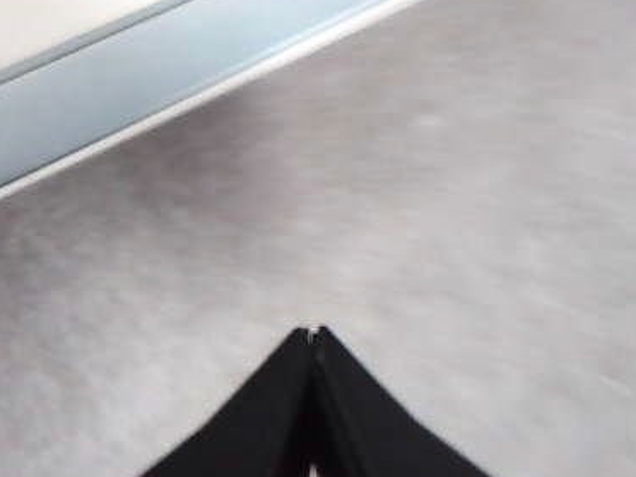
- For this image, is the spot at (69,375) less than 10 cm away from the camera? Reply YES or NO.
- NO.
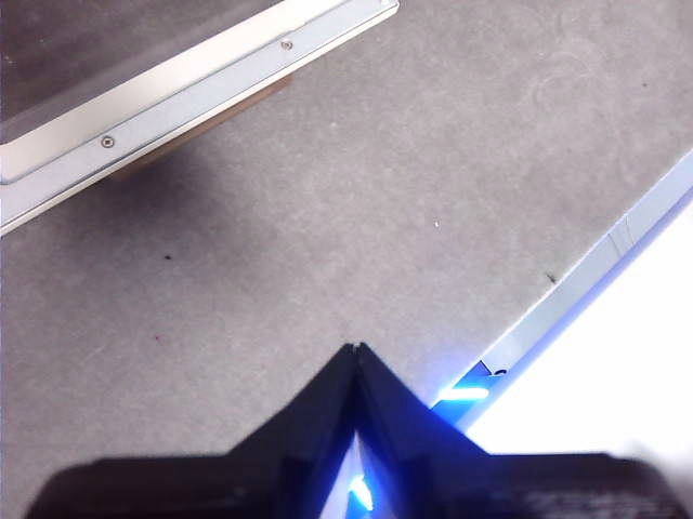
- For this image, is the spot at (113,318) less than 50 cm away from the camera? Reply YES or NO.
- YES.
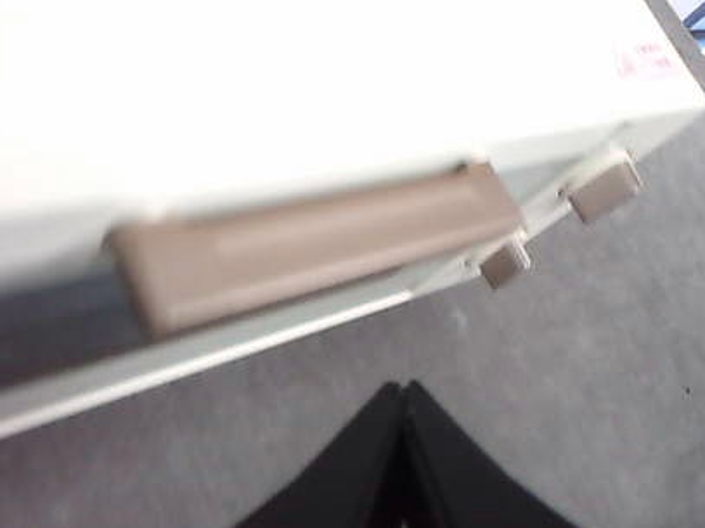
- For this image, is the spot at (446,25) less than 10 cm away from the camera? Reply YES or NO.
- NO.
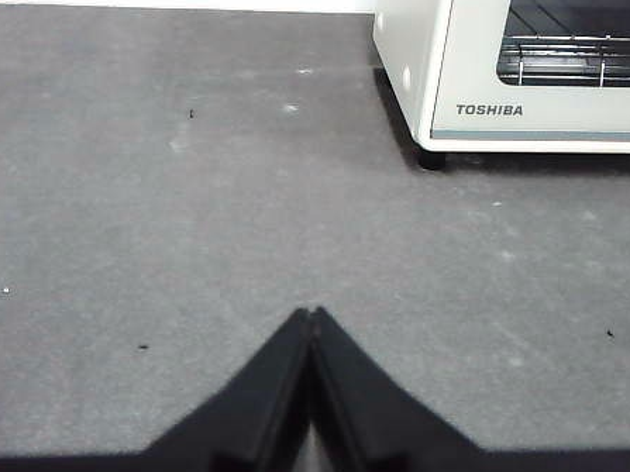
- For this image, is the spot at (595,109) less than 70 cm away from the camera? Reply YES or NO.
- YES.
